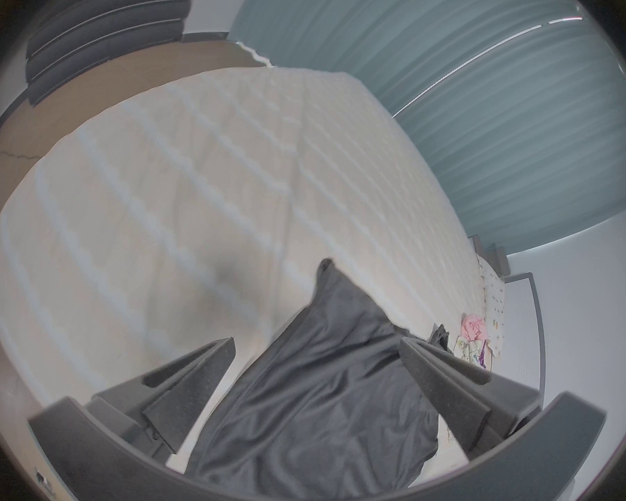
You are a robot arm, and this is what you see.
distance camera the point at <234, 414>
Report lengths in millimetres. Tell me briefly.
The point at <234, 414> has a depth from the camera of 130 mm.
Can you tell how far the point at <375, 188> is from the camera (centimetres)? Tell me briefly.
Relative to the camera, the point at <375, 188> sits at a depth of 40.8 cm.
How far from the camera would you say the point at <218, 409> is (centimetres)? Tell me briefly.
Measured from the camera, the point at <218, 409> is 12.5 cm away.
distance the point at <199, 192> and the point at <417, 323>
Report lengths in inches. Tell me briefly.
Between the point at <199, 192> and the point at <417, 323>, the distance is 18.7 in.
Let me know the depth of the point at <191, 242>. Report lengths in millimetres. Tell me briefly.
Seen from the camera, the point at <191, 242> lies at a depth of 167 mm.
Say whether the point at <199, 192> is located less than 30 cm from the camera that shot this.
yes
